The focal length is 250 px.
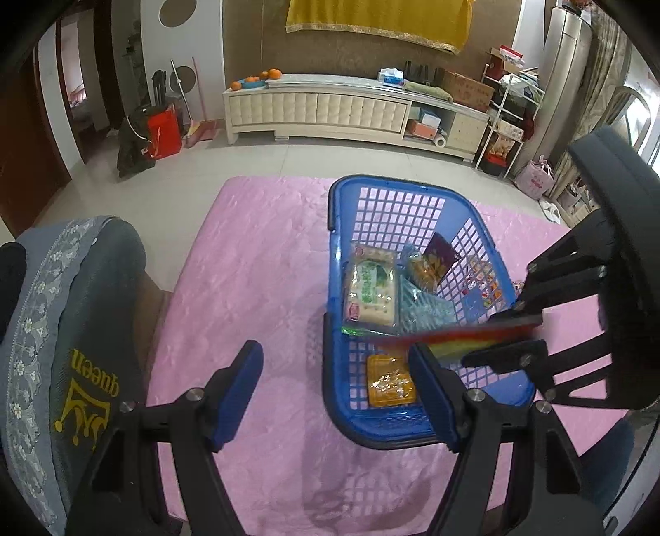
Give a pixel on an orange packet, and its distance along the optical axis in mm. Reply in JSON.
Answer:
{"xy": [390, 381], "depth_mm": 260}

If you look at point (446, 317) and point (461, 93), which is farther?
point (461, 93)

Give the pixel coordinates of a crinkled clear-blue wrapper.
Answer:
(425, 308)

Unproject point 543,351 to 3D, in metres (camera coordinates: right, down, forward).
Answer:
(0.111, 0.040, 0.095)

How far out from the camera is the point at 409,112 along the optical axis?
4.282 ft

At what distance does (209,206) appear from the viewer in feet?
3.468

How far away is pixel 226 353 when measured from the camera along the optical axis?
0.270 metres

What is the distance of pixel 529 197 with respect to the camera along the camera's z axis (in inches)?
57.42

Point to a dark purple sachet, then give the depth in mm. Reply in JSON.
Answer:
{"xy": [442, 252], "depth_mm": 309}

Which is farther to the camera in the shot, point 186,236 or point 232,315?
point 186,236

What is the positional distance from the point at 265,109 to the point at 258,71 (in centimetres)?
43.9

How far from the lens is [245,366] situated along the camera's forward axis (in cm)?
9.3

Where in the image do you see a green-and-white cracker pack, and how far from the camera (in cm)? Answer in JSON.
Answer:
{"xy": [369, 289], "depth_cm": 28.0}

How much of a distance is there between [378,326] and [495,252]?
0.149 m

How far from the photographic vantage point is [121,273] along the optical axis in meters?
0.406

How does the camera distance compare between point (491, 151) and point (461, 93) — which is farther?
point (491, 151)

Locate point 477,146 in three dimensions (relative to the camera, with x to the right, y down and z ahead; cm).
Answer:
(102.2, -92.6, 142.1)

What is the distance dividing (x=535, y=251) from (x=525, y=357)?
48.8 centimetres

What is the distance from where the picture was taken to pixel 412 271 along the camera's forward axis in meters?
0.294

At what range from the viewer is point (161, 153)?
4.182ft

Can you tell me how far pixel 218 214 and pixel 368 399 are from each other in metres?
0.373
